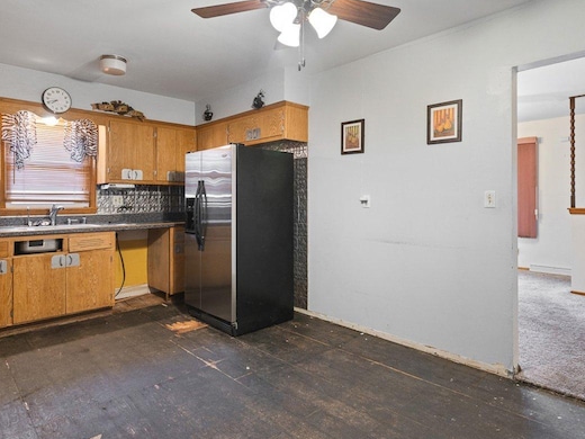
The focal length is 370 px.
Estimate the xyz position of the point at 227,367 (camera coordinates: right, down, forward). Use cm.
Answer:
(-48, 108, 270)

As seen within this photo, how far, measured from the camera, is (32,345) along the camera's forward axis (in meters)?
3.00

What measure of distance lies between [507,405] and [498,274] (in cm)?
84

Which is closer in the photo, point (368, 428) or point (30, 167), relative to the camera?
point (368, 428)

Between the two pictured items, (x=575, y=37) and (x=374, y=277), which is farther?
(x=374, y=277)

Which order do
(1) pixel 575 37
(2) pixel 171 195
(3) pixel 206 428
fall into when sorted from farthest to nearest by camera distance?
(2) pixel 171 195 → (1) pixel 575 37 → (3) pixel 206 428

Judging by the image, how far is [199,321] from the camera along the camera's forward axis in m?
3.71

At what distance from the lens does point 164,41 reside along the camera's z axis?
2.96 metres

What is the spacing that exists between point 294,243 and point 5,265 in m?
2.70

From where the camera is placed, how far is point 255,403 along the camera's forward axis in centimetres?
225

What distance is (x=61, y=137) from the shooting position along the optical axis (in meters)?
3.99

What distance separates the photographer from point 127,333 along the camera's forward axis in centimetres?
330

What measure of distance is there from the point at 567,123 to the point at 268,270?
18.7 feet

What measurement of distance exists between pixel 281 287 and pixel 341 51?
229 cm

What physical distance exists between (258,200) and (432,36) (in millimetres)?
2001

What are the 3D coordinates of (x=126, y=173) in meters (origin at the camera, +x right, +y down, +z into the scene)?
(-1.97, -0.54, 4.23)

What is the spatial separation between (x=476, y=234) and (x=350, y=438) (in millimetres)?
1693

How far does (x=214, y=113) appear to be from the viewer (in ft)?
14.9

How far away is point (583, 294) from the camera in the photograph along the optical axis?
4899 millimetres

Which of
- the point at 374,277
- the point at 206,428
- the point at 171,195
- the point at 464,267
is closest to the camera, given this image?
the point at 206,428

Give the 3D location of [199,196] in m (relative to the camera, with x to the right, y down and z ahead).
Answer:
(-0.93, -0.23, 3.61)

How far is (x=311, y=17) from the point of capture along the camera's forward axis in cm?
201

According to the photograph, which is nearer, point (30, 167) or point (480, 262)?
point (480, 262)
